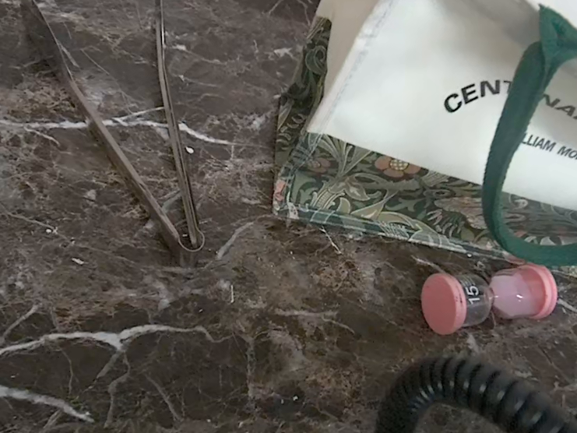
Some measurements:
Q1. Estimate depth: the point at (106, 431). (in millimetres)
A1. 299 mm, roughly.

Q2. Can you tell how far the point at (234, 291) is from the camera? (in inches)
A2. Close to 14.5 in.

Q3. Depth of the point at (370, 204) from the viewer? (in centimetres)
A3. Close to 43.0 cm.

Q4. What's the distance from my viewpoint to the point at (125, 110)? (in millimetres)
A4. Roughly 421 mm.

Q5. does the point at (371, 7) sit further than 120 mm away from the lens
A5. Yes

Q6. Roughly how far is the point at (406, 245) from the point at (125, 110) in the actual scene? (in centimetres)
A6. I get 24.8 cm.

